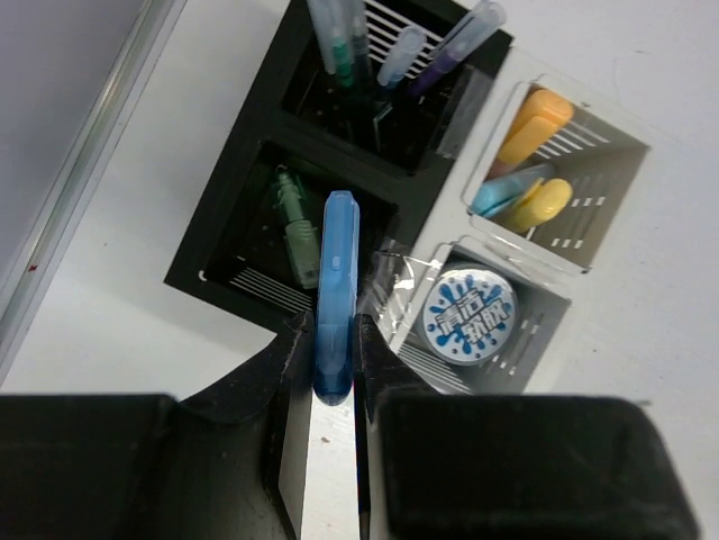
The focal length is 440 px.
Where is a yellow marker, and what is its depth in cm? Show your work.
Location: (545, 199)
Edges: (525, 194), (549, 218)
Apparent size = √((549 - 525)² + (218 - 194)²) = 34 px
True size ≈ 1.8 cm
Distance from the camera = focal length · true size / apparent size = 440 · 1.8 / 34 = 23.3 cm
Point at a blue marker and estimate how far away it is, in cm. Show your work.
Location: (340, 236)
Edges: (318, 297), (355, 299)
Apparent size = √((355 - 318)² + (299 - 297)²) = 37 px
True size ≈ 1.3 cm
Distance from the camera = focal length · true size / apparent size = 440 · 1.3 / 37 = 15.5 cm
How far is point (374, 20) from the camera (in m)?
0.227
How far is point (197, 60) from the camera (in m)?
0.330
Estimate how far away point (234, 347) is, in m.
0.358
